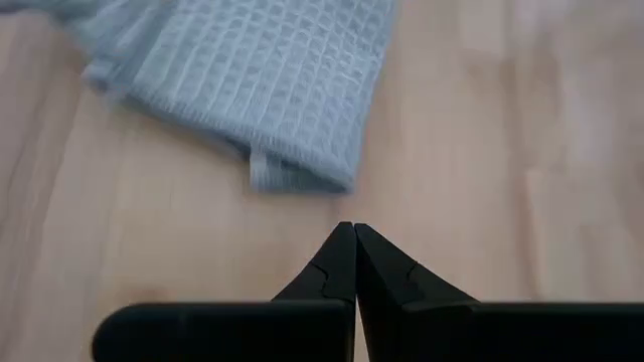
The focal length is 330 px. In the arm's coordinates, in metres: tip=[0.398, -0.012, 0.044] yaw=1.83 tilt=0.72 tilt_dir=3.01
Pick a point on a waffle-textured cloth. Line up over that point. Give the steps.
Waffle-textured cloth: at (254, 70)
Going straight down, the gripper lands at: (313, 254)
Error right in the picture ≈ -0.035 m
Error up in the picture ≈ 0.081 m
Picture right, in the arm's axes = (cos(yaw), sin(yaw)) = (cos(1.83), sin(1.83)) = (-0.256, 0.967)
Picture up, in the arm's axes = (-sin(yaw), cos(yaw)) = (-0.967, -0.256)
Move = error right * picture right + error up * picture up = -0.035 * (-0.256, 0.967) + 0.081 * (-0.967, -0.256) = (-0.069, -0.055) m
Goal = tip + move = (0.398, -0.012) + (-0.069, -0.055) = (0.329, -0.067) m
Distance to move = sqrt((-0.069)^2 + (-0.055)^2) = 0.088 m
Lined up before the move (within 0.02 m)? 0.088 >= 0.02, so no
